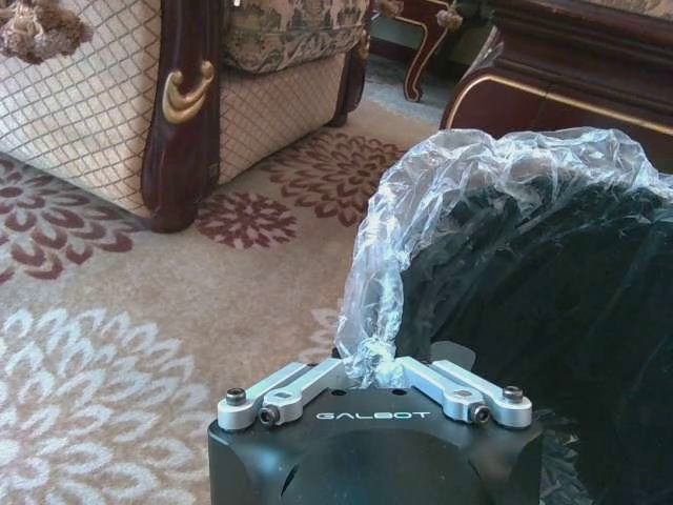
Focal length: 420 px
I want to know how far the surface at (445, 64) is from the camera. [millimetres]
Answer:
That's 2080 mm.
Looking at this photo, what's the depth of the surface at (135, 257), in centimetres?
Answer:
Roughly 75 cm from the viewpoint.
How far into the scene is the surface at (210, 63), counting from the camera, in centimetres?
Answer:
69 cm from the camera.
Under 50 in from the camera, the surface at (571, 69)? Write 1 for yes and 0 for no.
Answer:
1
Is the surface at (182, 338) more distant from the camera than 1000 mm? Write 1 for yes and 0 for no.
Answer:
0
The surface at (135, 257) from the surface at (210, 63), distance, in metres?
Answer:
approx 0.36 m
